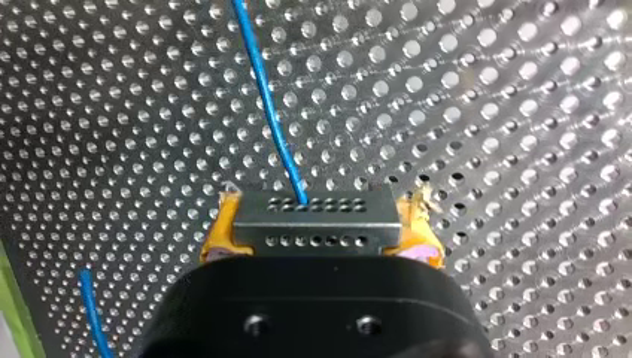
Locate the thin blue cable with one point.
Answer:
(269, 105)

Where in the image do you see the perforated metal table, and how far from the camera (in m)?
(483,112), 0.256 m

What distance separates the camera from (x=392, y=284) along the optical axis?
0.266 feet

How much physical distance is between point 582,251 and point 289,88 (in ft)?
0.67

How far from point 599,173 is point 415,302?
0.727 ft

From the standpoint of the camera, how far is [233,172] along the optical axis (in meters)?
0.33

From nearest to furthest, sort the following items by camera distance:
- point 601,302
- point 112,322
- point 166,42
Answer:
point 601,302 → point 166,42 → point 112,322

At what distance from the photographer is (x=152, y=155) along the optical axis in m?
0.35

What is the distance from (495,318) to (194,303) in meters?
0.27

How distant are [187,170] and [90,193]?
109 millimetres

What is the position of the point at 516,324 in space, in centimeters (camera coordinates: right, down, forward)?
(13.3, 9.3, 29.6)

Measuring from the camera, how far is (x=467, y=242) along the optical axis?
287 millimetres

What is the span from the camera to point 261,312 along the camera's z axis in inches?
2.97

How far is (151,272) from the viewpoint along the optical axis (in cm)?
39.4

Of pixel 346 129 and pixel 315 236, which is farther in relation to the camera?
pixel 346 129

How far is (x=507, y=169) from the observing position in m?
0.26

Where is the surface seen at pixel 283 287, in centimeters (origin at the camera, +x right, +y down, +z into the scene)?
(-0.6, 1.9, 8.1)

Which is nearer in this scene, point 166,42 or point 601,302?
point 601,302

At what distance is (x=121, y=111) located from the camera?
341 mm
